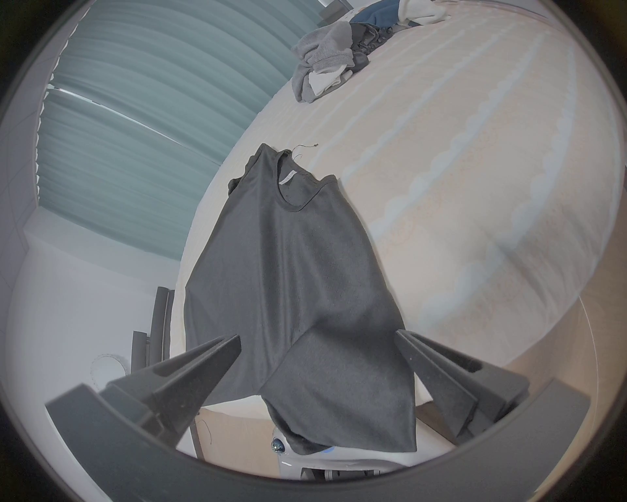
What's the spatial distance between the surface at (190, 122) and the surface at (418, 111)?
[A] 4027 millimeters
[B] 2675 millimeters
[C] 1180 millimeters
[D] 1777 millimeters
D
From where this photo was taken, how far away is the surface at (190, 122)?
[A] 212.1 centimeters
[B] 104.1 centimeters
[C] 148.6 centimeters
B
